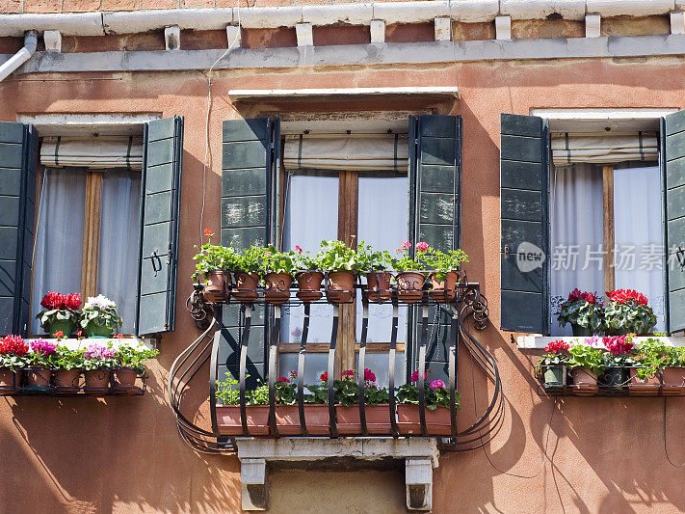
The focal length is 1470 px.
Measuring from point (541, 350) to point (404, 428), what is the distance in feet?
4.08

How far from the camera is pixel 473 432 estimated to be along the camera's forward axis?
10.1 metres

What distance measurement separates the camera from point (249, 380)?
34.0 feet

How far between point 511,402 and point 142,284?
280 centimetres

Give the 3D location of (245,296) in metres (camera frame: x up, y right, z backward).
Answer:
(-0.27, -0.67, -10.09)

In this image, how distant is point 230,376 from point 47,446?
1.41 meters

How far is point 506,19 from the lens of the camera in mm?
11037

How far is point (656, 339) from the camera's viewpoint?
1013 cm

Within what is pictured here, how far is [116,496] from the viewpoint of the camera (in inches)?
408

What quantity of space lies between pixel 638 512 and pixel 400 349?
2.05m

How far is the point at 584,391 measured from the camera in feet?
32.9

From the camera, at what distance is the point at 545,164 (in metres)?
10.8

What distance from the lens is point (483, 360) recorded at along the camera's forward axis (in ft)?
34.1

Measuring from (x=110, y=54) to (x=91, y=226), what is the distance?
1.33 meters

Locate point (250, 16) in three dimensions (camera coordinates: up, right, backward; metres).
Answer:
(1.83, -0.71, -11.24)

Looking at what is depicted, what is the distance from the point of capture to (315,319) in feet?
35.9

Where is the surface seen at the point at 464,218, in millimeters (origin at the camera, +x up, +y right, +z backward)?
(281, 891, -10725)

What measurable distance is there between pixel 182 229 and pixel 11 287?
132 centimetres
